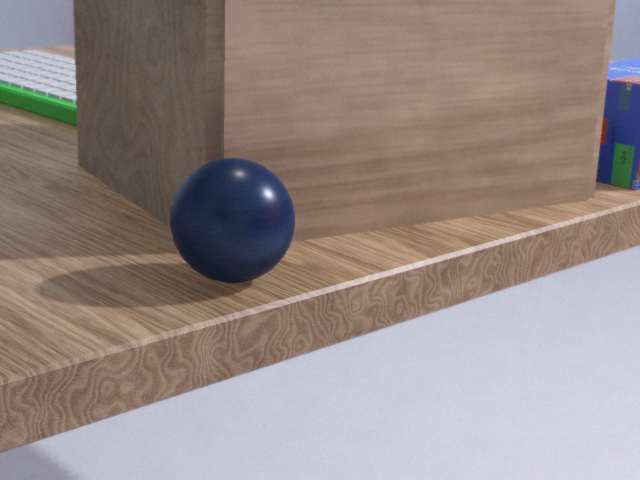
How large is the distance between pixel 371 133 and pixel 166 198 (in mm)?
113

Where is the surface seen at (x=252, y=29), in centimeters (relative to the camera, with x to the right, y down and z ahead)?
(-3.2, -10.0, 52.7)

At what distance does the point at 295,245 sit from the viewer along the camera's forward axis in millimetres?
566

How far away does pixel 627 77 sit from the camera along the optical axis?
0.706 m

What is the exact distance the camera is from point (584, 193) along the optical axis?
0.669 m

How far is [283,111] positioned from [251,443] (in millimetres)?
1374

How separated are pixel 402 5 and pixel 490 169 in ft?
0.372

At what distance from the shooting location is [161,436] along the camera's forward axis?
187.0 centimetres

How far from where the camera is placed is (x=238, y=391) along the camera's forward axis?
6.718 ft

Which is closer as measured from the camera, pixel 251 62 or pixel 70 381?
pixel 70 381

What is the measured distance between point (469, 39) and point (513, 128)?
6.2 centimetres

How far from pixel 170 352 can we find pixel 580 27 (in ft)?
1.053

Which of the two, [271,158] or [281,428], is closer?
[271,158]

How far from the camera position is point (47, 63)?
997 mm

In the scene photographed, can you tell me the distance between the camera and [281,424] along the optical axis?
1.927 meters

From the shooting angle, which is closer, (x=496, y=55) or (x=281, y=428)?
(x=496, y=55)

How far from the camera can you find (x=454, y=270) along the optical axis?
1.857ft

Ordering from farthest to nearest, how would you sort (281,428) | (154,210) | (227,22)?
(281,428)
(154,210)
(227,22)

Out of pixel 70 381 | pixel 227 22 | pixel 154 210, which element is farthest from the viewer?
pixel 154 210

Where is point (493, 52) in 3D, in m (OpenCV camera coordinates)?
(0.094, -0.102, 0.604)

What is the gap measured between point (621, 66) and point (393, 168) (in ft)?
0.799

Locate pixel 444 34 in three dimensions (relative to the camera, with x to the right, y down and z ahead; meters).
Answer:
(0.065, -0.108, 0.584)

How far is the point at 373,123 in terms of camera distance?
1.893ft
